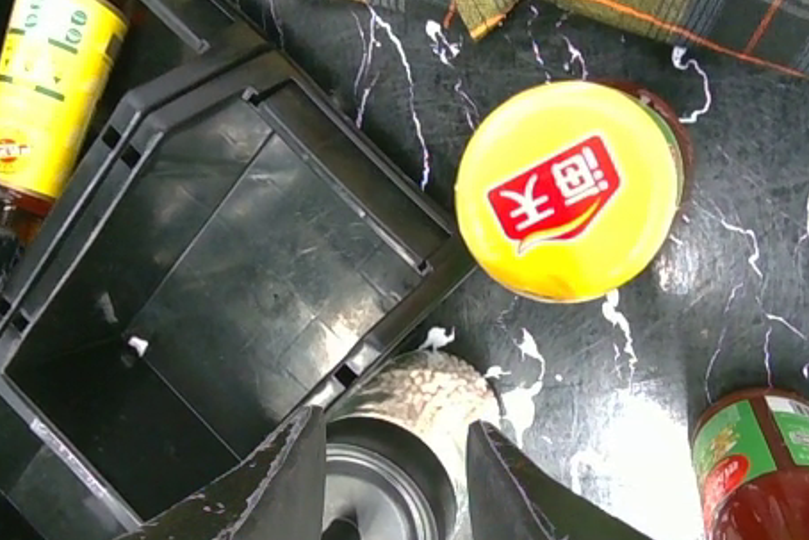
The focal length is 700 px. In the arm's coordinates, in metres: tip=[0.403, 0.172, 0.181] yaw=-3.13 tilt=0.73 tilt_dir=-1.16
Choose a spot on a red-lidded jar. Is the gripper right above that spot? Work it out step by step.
Red-lidded jar: pixel (784, 485)
Where the gripper would land: (521, 315)
Gap right in the image: about 0.092 m
Gap up in the image: about -0.032 m
Image right, in the arm's axes = (cos(yaw), sin(yaw)) = (cos(-3.13), sin(-3.13)) = (-1.000, -0.012)
Image up, in the arm's axes = (-sin(yaw), cos(yaw)) = (0.012, -1.000)
Move = gap right * image right + gap up * image up = 0.092 * (-1.000, -0.012) + (-0.032) * (0.012, -1.000) = (-0.092, 0.031) m
Goal = tip + move = (0.403, 0.172) + (-0.092, 0.031) = (0.311, 0.203) m
Distance to move = sqrt((-0.092)^2 + 0.031^2) = 0.097 m
Lined up (within 0.02 m)? 0.097 >= 0.02, so no
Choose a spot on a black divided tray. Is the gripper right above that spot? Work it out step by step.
Black divided tray: pixel (230, 262)
Where the gripper would land: (521, 315)
Gap right in the image: about -0.139 m
Gap up in the image: about 0.022 m
Image right, in the arm's axes = (cos(yaw), sin(yaw)) = (cos(-3.13), sin(-3.13)) = (-1.000, -0.012)
Image up, in the arm's axes = (-sin(yaw), cos(yaw)) = (0.012, -1.000)
Move = gap right * image right + gap up * image up = -0.139 * (-1.000, -0.012) + 0.022 * (0.012, -1.000) = (0.139, -0.020) m
Goal = tip + move = (0.403, 0.172) + (0.139, -0.020) = (0.542, 0.152) m
Distance to move = sqrt(0.139^2 + (-0.020)^2) = 0.140 m
Lined up (within 0.02 m)? 0.140 >= 0.02, so no
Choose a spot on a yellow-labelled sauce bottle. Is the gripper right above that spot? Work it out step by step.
Yellow-labelled sauce bottle: pixel (72, 4)
Where the gripper would land: (521, 315)
Gap right in the image: about -0.176 m
Gap up in the image: about 0.131 m
Image right, in the arm's axes = (cos(yaw), sin(yaw)) = (cos(-3.13), sin(-3.13)) = (-1.000, -0.012)
Image up, in the arm's axes = (-sin(yaw), cos(yaw)) = (0.012, -1.000)
Move = gap right * image right + gap up * image up = -0.176 * (-1.000, -0.012) + 0.131 * (0.012, -1.000) = (0.178, -0.129) m
Goal = tip + move = (0.403, 0.172) + (0.178, -0.129) = (0.581, 0.043) m
Distance to move = sqrt(0.178^2 + (-0.129)^2) = 0.220 m
Lined up (within 0.02 m)? 0.220 >= 0.02, so no
